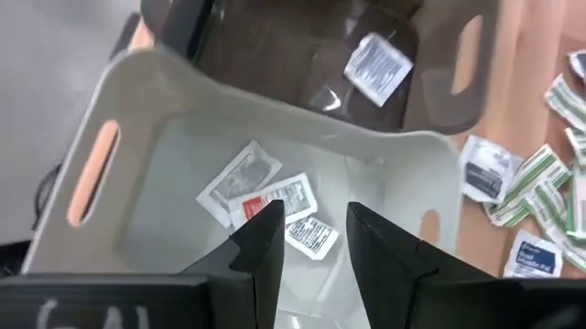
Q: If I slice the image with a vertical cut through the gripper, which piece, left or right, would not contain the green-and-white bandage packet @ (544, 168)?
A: Left.
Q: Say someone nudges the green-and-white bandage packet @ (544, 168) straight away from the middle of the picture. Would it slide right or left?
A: Right.
